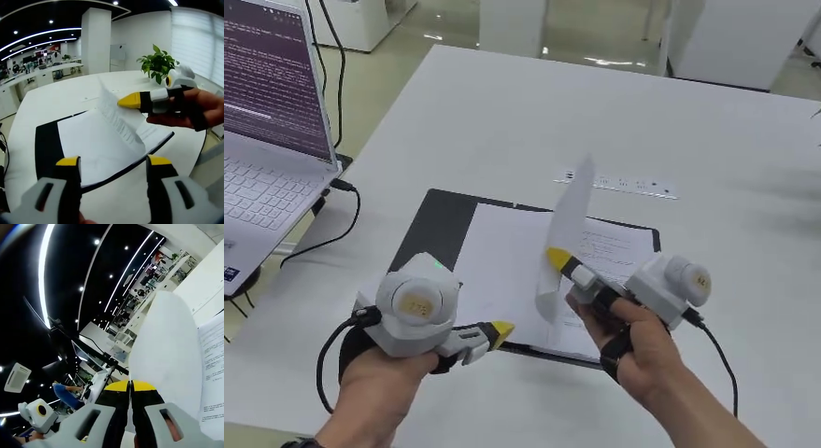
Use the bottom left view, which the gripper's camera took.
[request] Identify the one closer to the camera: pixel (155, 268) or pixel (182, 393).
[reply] pixel (182, 393)
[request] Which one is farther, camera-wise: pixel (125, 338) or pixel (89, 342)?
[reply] pixel (89, 342)
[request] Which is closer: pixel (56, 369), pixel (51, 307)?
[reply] pixel (56, 369)
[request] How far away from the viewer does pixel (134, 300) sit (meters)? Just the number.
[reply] 5.16
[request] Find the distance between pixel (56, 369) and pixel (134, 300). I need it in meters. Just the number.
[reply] 5.00
